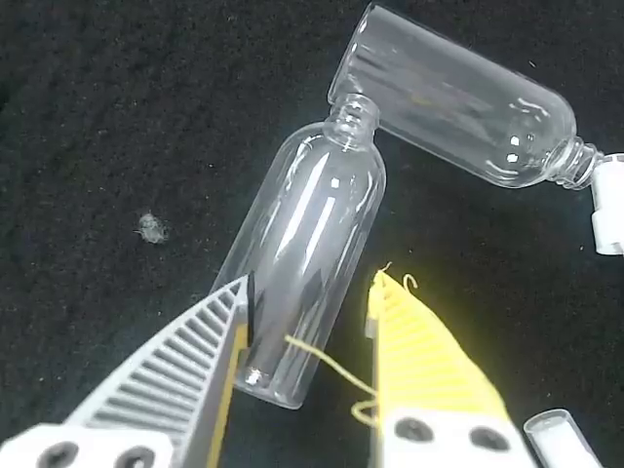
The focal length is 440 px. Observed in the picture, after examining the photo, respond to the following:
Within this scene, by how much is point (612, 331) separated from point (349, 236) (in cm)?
13.1

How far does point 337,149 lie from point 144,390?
3.94 inches

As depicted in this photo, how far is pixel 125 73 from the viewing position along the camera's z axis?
0.184 metres

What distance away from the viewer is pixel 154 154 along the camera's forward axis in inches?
6.99

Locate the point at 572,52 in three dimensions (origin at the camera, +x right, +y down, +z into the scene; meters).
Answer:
(0.142, -0.091, 0.231)

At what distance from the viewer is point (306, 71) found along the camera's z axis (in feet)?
0.655

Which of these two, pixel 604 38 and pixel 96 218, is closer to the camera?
pixel 96 218

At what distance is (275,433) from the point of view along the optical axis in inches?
6.26

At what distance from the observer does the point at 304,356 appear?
0.142 meters

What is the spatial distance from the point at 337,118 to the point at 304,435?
116 millimetres

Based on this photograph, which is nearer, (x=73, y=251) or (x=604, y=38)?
(x=73, y=251)

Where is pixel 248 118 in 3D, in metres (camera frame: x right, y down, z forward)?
(-0.022, -0.047, 0.189)

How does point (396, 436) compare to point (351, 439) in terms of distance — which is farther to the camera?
point (351, 439)

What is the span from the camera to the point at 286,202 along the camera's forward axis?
15.0cm

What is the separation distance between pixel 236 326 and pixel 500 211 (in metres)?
0.140

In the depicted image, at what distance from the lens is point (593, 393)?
18.2cm

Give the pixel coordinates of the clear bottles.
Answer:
(458, 107)

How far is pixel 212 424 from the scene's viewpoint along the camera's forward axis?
8.8cm
